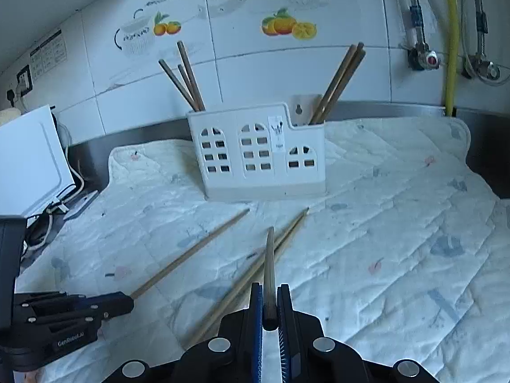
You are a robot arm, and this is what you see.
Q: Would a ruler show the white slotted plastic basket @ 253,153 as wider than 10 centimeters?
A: yes
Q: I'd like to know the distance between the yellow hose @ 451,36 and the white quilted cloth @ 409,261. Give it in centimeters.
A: Looks like 42.8 centimeters.
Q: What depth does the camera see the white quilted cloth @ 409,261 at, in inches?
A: I'd say 10.2 inches.
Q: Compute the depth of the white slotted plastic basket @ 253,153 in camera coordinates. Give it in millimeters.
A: Approximately 374 millimeters.
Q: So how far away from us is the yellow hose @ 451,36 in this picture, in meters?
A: It's 0.327 meters away.
